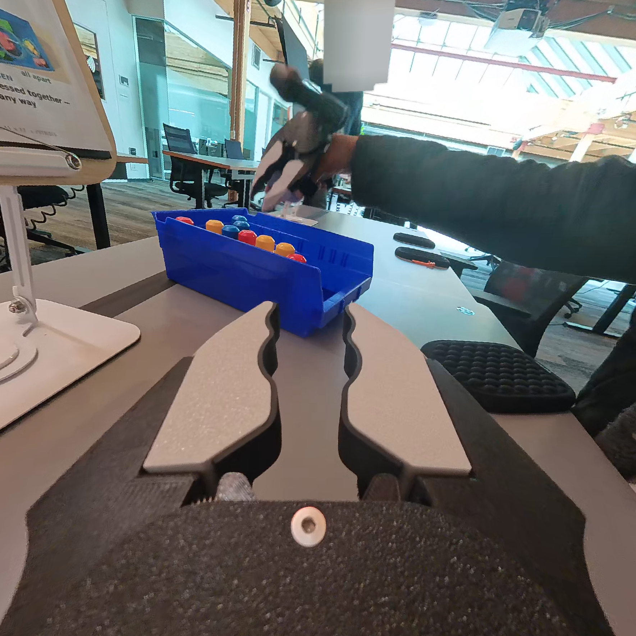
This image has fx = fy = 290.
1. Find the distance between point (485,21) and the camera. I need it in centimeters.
381 centimetres
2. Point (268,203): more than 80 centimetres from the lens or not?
no
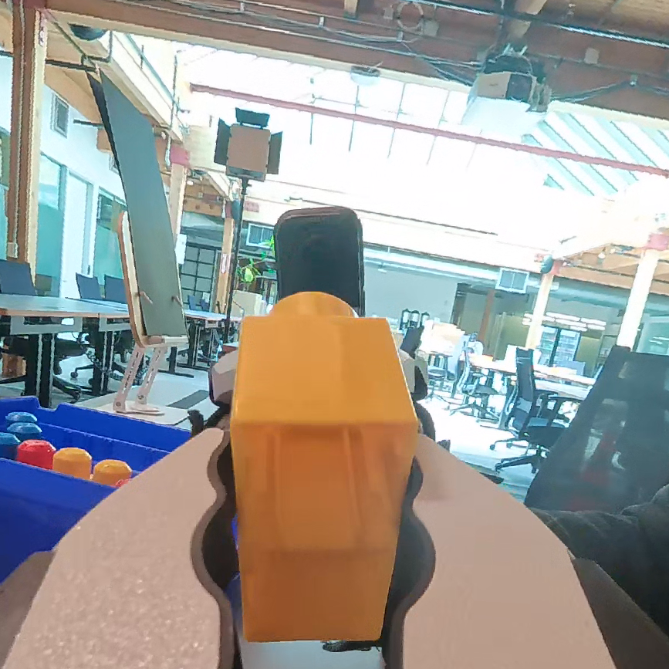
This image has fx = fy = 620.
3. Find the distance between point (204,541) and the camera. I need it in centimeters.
9 centimetres
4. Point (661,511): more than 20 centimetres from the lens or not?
yes
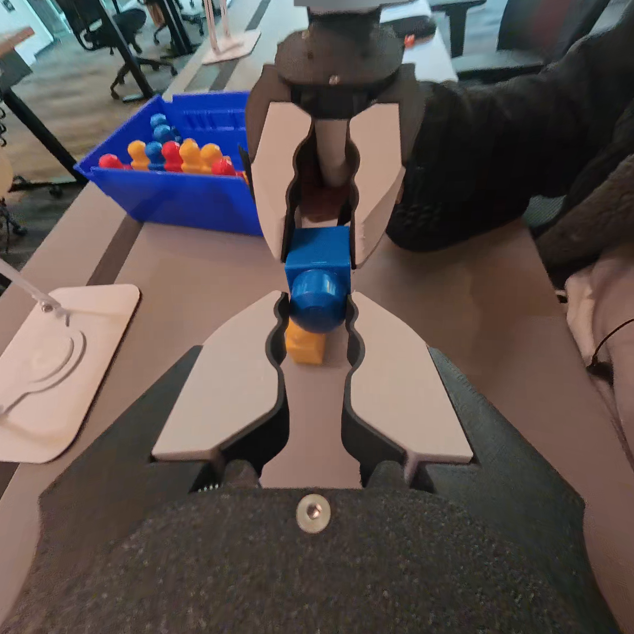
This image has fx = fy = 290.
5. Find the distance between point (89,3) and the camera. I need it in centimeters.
231 centimetres
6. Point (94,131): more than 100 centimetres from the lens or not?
yes
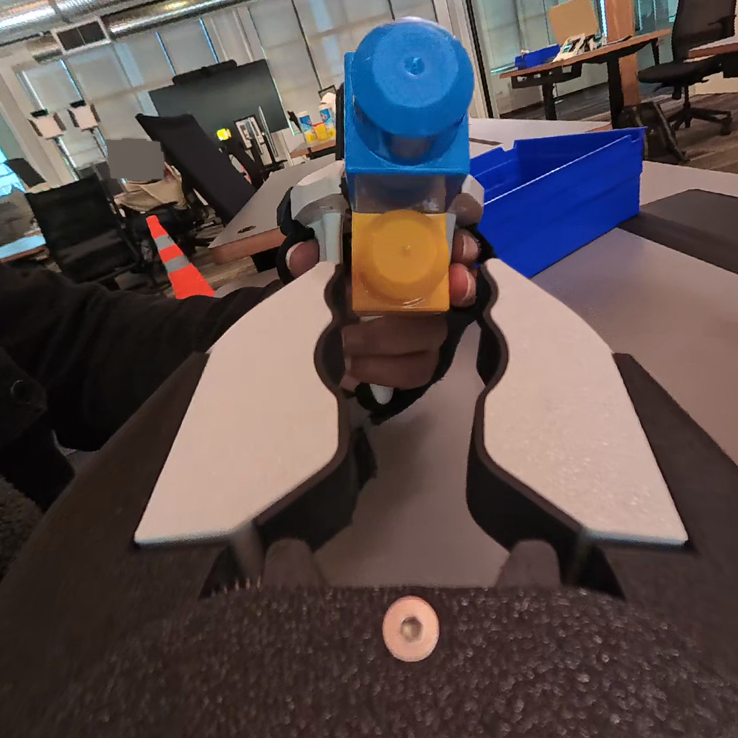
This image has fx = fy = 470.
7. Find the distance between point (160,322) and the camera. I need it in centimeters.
39 centimetres
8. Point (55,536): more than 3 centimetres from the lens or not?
yes
